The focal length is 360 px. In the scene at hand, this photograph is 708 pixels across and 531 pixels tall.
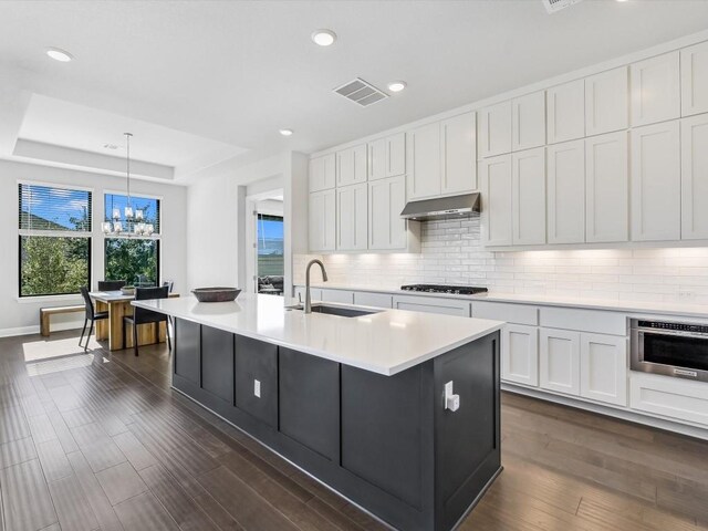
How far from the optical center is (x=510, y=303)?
334 centimetres

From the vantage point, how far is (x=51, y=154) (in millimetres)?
5977

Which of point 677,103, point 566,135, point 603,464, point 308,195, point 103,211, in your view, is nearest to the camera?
point 603,464

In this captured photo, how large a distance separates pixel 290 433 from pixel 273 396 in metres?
0.26

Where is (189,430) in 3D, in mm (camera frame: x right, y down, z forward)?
(-1251, 1259, 2742)

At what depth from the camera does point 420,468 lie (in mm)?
1646

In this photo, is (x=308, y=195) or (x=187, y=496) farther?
(x=308, y=195)

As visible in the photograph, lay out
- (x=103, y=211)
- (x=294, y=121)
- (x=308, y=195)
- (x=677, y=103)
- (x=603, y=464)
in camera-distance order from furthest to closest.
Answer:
(x=103, y=211) > (x=308, y=195) > (x=294, y=121) > (x=677, y=103) > (x=603, y=464)

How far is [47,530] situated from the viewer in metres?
1.75

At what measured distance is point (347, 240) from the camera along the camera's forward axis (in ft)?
16.7

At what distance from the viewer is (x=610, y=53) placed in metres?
2.87

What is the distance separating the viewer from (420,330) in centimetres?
203

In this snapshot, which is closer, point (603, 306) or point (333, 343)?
point (333, 343)

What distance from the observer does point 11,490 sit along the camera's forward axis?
6.70 feet

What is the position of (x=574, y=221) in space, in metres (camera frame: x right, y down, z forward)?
(1.95, -0.39, 3.18)

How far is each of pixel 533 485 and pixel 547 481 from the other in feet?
0.31

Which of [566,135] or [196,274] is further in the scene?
[196,274]

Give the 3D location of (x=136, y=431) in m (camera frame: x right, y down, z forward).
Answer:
(-1.65, 1.26, 2.73)

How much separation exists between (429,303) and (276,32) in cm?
282

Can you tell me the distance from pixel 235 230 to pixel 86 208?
288 cm

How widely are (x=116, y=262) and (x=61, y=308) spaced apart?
1.29 metres

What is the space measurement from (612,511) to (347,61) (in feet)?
11.2

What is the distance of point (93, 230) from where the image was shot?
6898 millimetres
